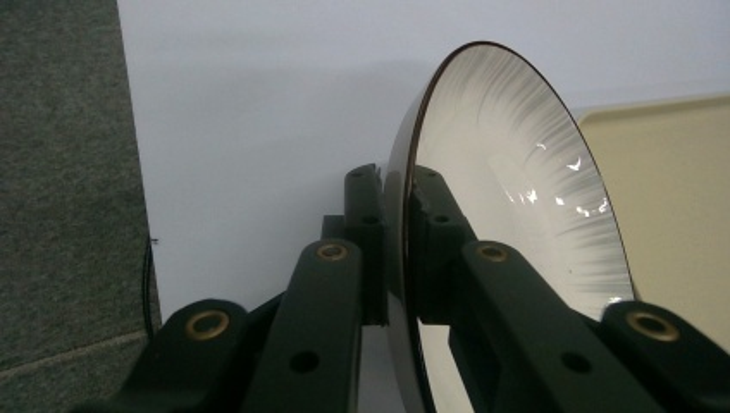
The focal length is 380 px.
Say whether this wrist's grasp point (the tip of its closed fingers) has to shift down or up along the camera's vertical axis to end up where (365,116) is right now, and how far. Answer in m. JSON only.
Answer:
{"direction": "up", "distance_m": 0.042}

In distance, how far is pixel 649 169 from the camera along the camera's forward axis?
251 millimetres

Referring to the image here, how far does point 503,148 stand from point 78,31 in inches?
41.41

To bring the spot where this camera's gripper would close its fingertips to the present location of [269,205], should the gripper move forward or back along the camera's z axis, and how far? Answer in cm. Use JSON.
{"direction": "forward", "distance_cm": 5.8}

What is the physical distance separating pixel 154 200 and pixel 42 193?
31.77 inches

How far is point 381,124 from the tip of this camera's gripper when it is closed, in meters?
0.095

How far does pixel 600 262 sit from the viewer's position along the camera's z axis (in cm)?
18.8

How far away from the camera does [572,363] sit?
0.175ft

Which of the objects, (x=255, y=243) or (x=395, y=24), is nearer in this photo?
(x=255, y=243)

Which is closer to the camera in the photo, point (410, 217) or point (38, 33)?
point (410, 217)

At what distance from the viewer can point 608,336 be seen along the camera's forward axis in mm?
62

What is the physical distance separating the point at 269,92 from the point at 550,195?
0.155 meters

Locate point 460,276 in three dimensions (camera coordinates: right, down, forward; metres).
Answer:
(0.020, 0.015, 0.080)

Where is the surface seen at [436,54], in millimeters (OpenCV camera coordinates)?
(43, -92, 224)

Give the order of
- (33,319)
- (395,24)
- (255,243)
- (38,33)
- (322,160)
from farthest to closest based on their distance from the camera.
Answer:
(38,33)
(33,319)
(395,24)
(322,160)
(255,243)

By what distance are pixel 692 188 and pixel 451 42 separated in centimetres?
20.0

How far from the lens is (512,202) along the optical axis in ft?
0.652

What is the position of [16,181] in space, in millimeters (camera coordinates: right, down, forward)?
(-688, -50, 731)

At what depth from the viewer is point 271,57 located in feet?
0.614

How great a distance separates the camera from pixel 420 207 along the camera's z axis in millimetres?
92

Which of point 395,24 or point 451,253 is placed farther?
point 395,24

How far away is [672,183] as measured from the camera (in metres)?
0.255

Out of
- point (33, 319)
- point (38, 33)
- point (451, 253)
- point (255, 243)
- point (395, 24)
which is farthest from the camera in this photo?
point (38, 33)

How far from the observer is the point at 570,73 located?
0.261 metres

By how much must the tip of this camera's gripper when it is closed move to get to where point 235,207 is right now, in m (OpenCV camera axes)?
(-0.061, 0.005, 0.053)

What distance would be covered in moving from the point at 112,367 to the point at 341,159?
75.0cm
